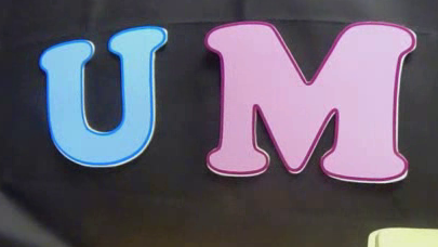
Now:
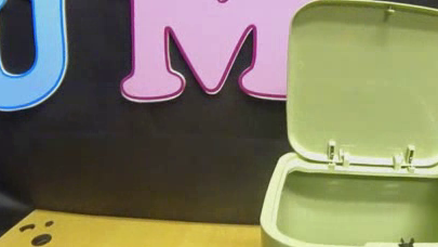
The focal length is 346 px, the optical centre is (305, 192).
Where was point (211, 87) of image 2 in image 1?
[294, 166]
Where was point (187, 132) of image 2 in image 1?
[267, 207]
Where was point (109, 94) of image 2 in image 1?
[194, 165]
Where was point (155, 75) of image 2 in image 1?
[241, 150]
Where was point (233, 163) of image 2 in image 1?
[309, 237]
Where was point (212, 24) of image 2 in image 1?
[298, 105]
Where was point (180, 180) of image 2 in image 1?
out of view
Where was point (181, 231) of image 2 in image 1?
out of view
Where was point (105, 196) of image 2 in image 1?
out of view
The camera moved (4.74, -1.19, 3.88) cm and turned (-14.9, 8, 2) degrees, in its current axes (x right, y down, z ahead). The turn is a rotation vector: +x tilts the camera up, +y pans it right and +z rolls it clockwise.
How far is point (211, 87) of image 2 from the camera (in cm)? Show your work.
Same point in image 1: (294, 166)
Lens distortion: too large to triangulate
Estimated depth ≈ 51.6 cm
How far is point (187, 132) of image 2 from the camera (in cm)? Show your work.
Same point in image 1: (267, 207)
Lens distortion: too large to triangulate
Estimated depth ≈ 57.5 cm
